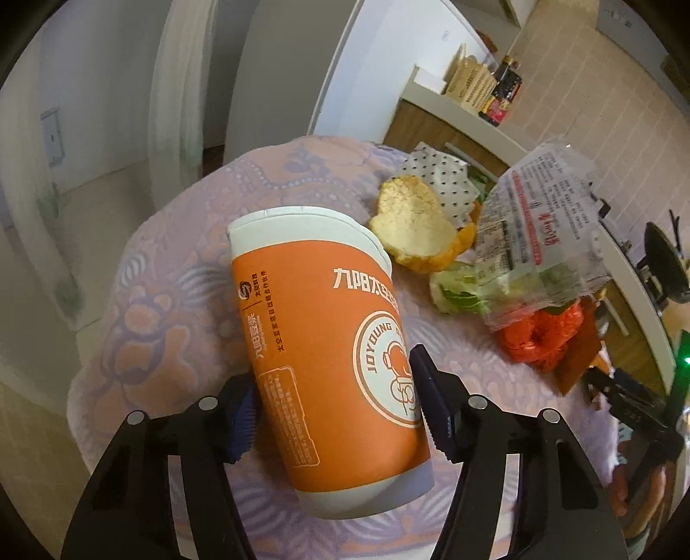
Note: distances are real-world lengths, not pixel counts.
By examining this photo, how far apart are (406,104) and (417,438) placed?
0.647 meters

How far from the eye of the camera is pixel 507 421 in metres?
0.061

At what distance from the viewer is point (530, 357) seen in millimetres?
163

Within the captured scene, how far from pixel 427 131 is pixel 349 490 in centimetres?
63.4

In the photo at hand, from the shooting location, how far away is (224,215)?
17.0cm

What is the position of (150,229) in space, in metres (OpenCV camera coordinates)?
(-0.136, -0.039, 0.146)

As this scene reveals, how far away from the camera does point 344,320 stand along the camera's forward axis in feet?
0.285

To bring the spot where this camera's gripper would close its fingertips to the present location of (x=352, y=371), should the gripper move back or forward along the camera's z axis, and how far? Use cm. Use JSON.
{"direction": "back", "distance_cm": 5.0}

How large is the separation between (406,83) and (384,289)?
597mm

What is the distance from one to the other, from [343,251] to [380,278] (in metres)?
0.019

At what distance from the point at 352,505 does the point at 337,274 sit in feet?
0.265

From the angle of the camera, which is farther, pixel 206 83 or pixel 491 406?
pixel 206 83

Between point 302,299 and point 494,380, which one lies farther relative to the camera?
point 494,380

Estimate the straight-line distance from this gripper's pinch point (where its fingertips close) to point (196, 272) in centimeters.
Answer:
9.6

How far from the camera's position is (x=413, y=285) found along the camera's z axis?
0.623 feet

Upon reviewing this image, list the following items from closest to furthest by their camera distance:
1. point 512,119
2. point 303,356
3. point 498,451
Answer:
point 498,451
point 303,356
point 512,119

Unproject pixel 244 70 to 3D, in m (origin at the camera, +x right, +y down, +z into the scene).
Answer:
(-0.245, -0.526, 0.451)

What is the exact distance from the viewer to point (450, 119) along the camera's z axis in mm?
450

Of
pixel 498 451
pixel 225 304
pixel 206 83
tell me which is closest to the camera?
pixel 498 451

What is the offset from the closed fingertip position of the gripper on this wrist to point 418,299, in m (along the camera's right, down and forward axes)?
(0.053, -0.025, 0.053)

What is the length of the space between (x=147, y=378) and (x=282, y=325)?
0.080 m

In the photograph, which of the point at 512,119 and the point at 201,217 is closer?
the point at 201,217

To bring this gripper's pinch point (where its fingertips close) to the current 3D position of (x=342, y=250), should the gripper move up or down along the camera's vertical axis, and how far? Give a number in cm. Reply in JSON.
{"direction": "up", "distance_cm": 4.8}

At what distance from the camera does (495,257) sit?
5.84 inches

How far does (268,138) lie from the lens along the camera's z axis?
497mm

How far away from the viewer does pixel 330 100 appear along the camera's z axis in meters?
0.378

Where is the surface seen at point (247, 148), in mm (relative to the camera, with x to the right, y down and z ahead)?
(-244, -343, 569)
